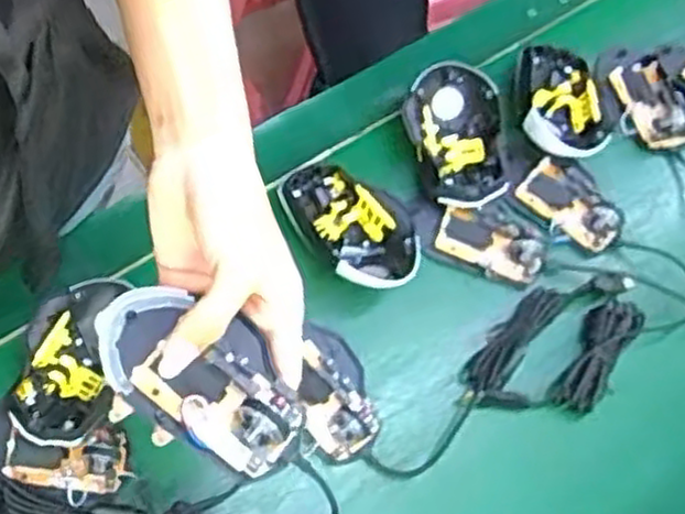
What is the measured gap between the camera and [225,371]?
0.390 m

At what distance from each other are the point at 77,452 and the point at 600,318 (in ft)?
1.310

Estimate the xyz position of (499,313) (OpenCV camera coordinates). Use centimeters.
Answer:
(11.3, 4.4, 65.7)

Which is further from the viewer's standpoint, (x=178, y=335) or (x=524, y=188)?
(x=524, y=188)

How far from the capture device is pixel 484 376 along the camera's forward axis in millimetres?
605

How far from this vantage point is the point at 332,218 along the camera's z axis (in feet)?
2.065

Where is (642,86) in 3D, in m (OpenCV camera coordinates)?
(0.247, -0.147, 0.767)

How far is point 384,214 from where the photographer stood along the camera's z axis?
62.2 cm

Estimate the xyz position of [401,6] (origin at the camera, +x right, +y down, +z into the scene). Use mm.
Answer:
(60, -291, 965)

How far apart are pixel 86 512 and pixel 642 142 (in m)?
0.551

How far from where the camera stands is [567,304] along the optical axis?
642mm

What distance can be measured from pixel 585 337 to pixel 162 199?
36.5cm

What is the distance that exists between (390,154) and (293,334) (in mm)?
294

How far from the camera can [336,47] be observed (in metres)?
0.956

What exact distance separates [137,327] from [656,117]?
1.727ft

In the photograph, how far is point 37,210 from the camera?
41.5 centimetres

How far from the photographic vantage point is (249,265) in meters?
0.394

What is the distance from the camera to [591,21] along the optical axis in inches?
31.50

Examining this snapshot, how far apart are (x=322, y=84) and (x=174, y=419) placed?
646 mm
